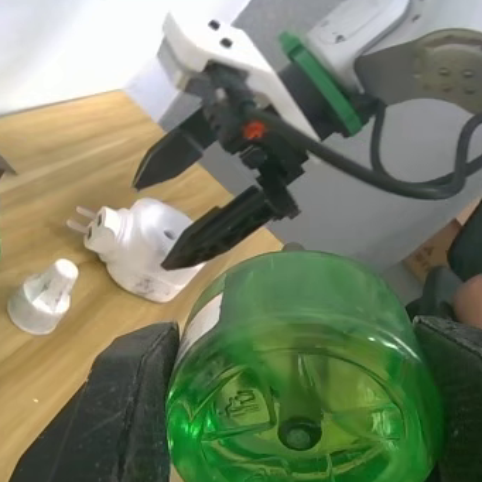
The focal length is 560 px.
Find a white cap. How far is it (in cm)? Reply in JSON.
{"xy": [45, 296], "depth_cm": 27.6}
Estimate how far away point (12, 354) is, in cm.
26.3
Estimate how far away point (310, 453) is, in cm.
8.9
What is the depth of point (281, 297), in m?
0.088
